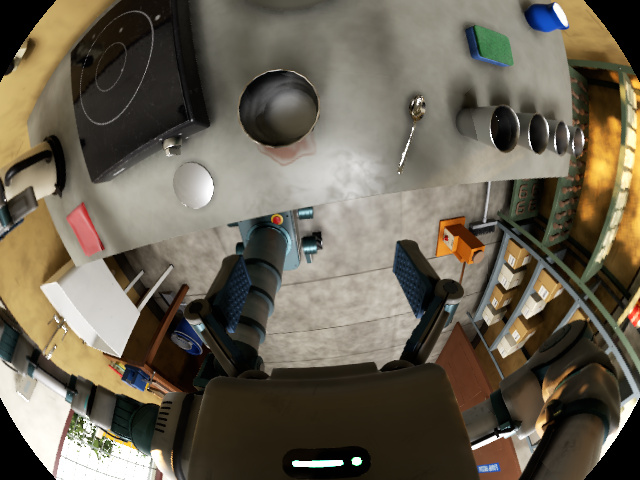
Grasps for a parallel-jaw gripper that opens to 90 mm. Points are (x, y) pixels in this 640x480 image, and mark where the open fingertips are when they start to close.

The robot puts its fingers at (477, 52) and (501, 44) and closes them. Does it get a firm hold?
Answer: No

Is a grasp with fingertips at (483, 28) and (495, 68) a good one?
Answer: Yes

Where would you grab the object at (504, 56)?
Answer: [[468, 23], [475, 64]]

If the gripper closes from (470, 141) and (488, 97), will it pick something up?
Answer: Yes

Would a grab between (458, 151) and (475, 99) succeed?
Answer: No

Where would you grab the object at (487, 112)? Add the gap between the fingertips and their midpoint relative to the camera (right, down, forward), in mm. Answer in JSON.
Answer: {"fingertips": [[480, 100], [480, 149]], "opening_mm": 76, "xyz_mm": [239, -170, 222]}

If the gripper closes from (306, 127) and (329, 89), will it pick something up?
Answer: No

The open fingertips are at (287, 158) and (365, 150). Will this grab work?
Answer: No

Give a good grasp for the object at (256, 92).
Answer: [[246, 138], [324, 128]]

